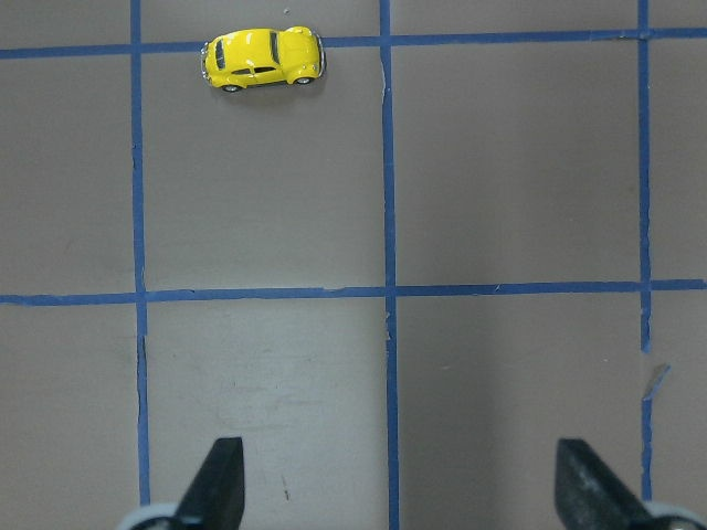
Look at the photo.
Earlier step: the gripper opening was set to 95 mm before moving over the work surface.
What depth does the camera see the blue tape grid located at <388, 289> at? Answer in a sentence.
The z-distance from the camera to the blue tape grid located at <388, 289> is 49.1 centimetres.

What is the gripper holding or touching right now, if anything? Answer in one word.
Nothing

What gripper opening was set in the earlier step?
The gripper opening was set to 95 mm.

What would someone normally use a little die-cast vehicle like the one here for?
It is normally used as a toy to play with or as a model to collect and display.

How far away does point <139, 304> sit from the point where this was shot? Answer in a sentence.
Along the camera's viewing axis, point <139, 304> is 49.6 centimetres out.

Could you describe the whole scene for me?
A small yellow toy car sits near the top of a flat grey-brown surface marked with a grid of blue lines. Two dark gripper fingers show at the bottom edge, and one of the blue lines on the right is broken and peeling.

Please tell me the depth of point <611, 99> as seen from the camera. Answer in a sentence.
The camera is separated from point <611, 99> by 48.5 centimetres.

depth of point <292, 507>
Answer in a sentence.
Measured from the camera, point <292, 507> is 49.4 centimetres away.

